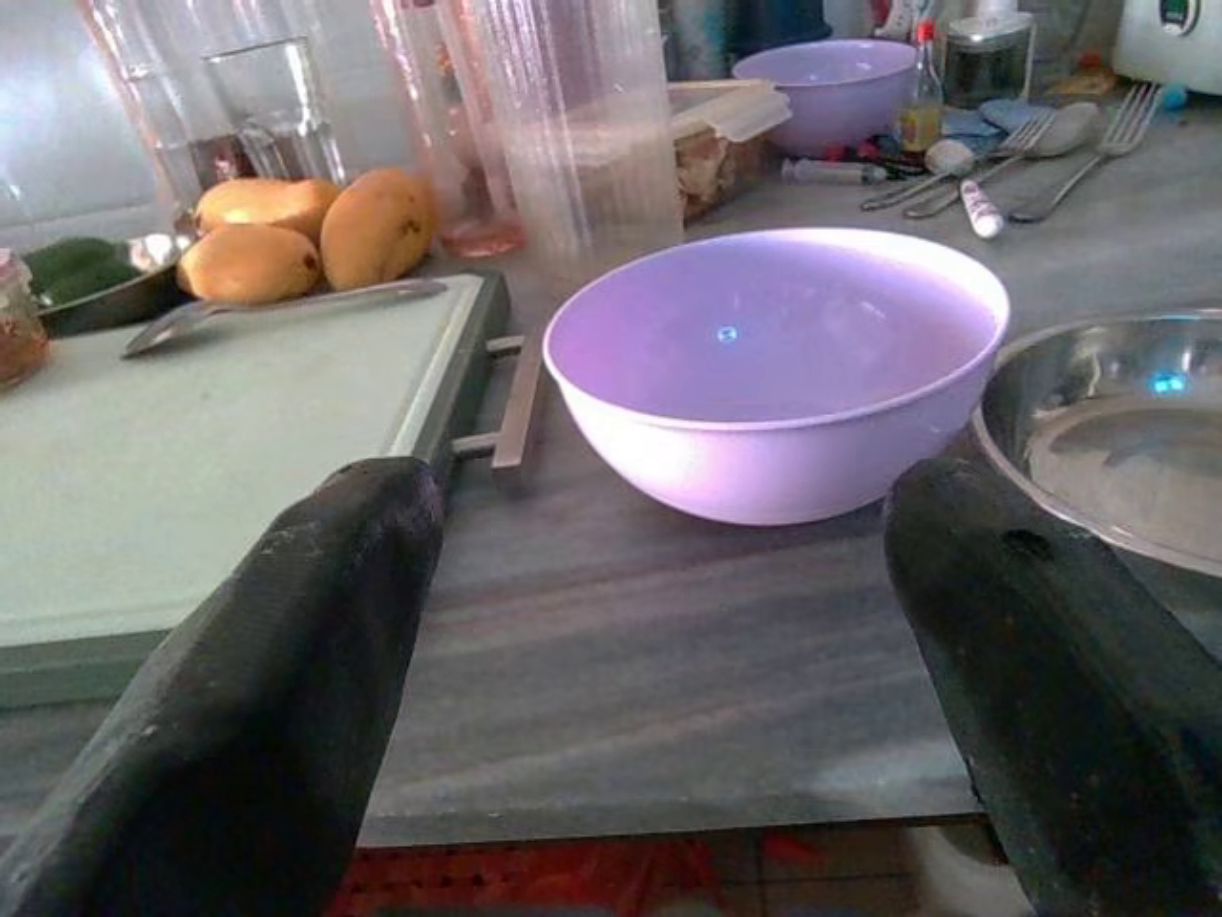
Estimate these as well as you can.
estimated width of the lilac bowl at (774, 363) (centimeters): 11.5
the lilac bowl at (774, 363) z-depth (centimeters): 28.5
